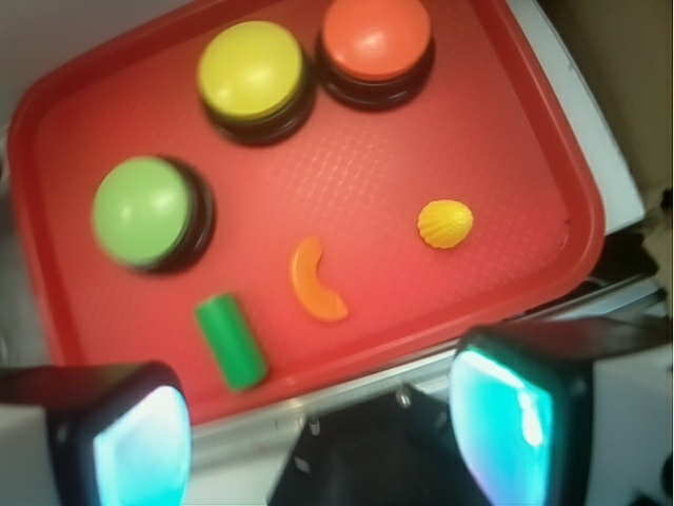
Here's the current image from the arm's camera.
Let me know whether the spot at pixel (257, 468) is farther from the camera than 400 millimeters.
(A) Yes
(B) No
B

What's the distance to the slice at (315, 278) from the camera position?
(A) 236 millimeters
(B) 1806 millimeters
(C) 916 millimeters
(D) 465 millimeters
A

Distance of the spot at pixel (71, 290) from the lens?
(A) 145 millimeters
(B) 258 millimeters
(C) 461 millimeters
B

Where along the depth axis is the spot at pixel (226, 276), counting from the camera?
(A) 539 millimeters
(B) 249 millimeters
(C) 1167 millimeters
B

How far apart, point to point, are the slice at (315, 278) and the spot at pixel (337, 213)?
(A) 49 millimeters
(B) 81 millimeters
A

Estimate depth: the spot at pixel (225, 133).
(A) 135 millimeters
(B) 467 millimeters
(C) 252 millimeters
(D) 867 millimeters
C

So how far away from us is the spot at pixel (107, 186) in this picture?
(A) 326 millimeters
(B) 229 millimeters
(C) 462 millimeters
B

